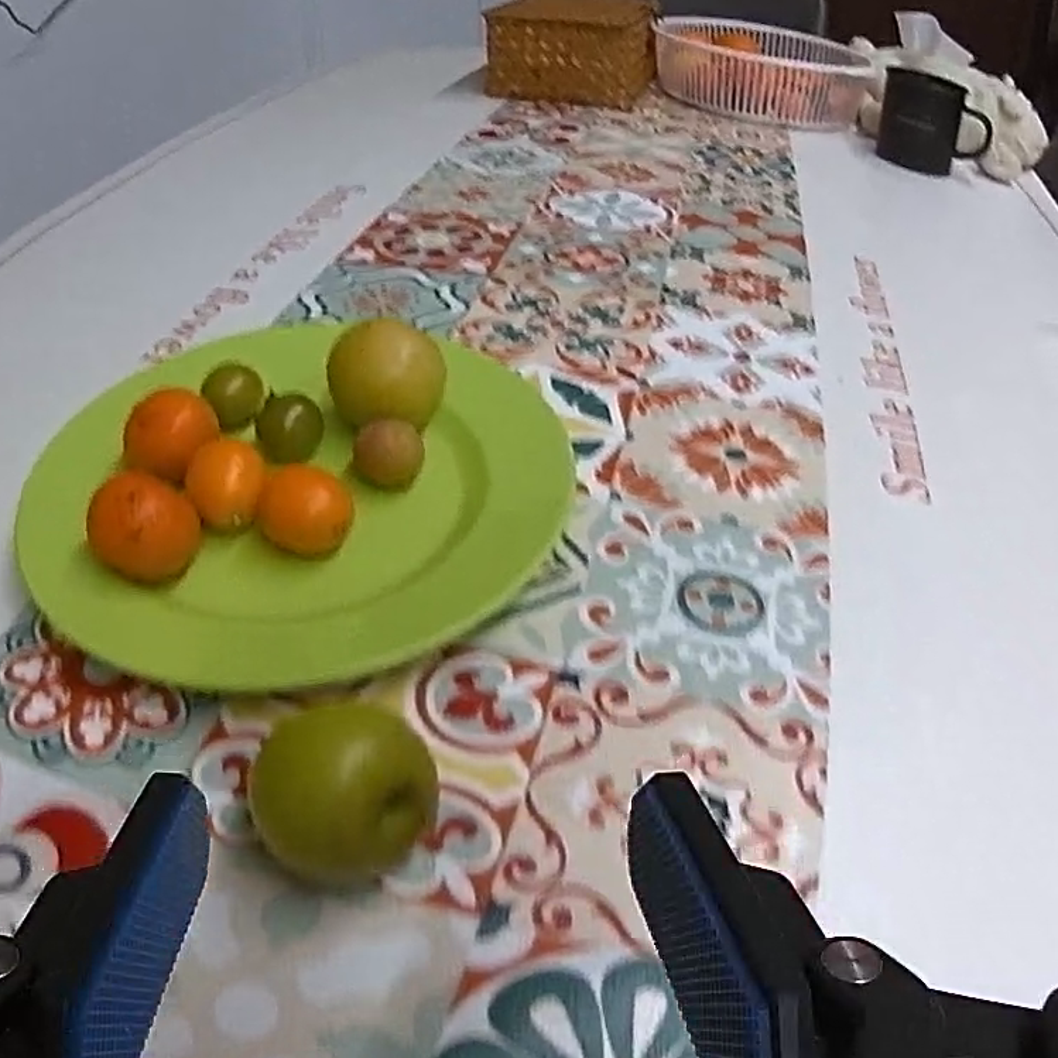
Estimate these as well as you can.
Image-space vertical direction needed to move the green plate located at <432, 560> onto the green apple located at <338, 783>: up or down?
Options: down | up
Answer: down
Is the width of the green apple larger than 2 cm?
Options: No | Yes
Answer: Yes
Looking at the green apple, would the green plate located at <432, 560> have to come closer to the camera or go farther from it to end up there?
Options: closer | farther
Answer: closer
